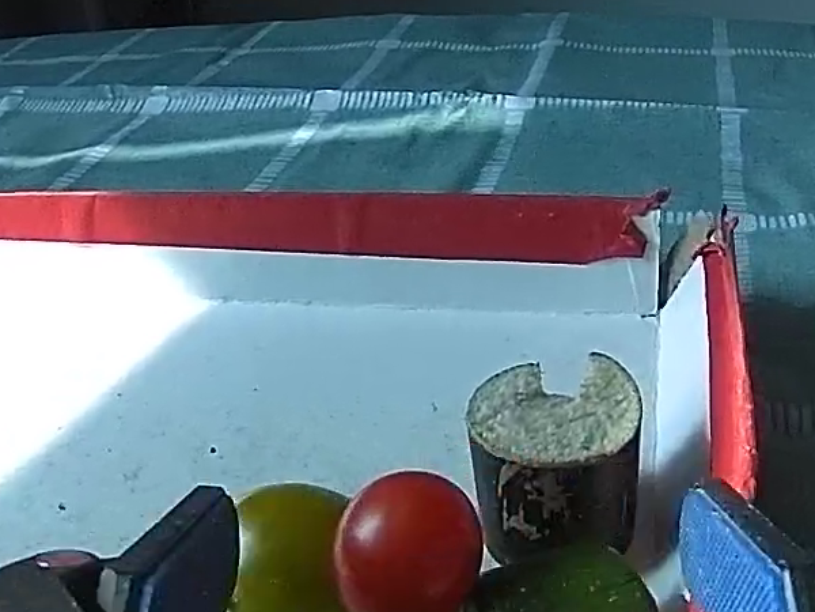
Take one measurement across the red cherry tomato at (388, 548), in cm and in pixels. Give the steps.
True size ≈ 2.5 cm
Opposite edges: (333, 548), (484, 548)
Apparent size = 484 − 333 = 151 px
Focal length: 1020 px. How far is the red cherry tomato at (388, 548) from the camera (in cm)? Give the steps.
Distance from the camera = focal length × true size / apparent size = 1020 × 2.5 / 151 = 16.9 cm
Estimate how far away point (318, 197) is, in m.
0.294
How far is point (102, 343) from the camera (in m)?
0.289
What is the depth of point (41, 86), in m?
0.501
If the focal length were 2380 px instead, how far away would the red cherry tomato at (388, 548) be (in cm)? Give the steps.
Distance from the camera = focal length × true size / apparent size = 2380 × 2.5 / 151 = 39.4 cm
